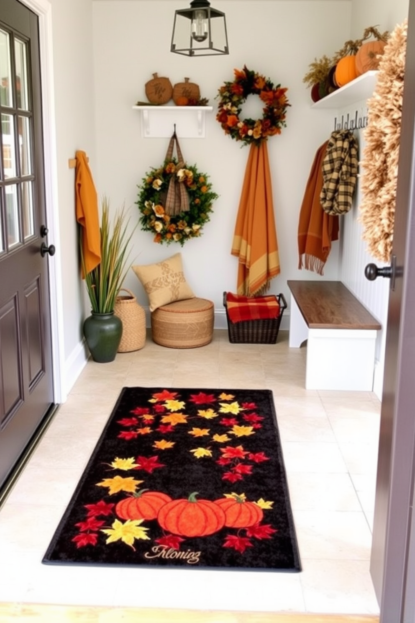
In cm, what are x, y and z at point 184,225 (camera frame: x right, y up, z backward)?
(-17, 64, -513)

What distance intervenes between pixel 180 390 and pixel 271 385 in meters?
0.56

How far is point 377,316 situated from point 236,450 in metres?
1.28

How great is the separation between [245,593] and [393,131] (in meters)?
1.51

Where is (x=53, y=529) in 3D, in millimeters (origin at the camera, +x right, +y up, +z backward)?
(-581, -821, -2627)

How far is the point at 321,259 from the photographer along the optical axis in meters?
5.04

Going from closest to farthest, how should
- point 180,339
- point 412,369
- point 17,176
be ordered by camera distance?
point 412,369
point 17,176
point 180,339

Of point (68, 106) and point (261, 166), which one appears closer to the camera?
point (68, 106)

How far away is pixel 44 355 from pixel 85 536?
131cm

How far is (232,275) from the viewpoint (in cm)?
545

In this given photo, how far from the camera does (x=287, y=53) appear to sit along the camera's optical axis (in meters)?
5.07

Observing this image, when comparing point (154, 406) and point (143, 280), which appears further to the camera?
point (143, 280)

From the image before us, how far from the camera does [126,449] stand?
3318 mm

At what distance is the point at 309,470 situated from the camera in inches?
122

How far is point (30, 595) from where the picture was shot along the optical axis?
7.35 ft

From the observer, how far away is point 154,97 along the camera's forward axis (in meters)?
5.05

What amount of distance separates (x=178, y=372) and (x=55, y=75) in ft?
6.27

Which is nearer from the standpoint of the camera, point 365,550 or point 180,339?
point 365,550

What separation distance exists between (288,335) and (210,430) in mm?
1879

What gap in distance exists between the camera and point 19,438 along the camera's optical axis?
3174mm

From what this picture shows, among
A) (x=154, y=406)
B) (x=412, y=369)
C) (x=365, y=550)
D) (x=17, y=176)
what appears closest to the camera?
(x=412, y=369)

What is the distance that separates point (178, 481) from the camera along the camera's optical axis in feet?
9.86

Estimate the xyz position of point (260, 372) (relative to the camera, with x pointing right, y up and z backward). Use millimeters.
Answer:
(338, -392, -4445)
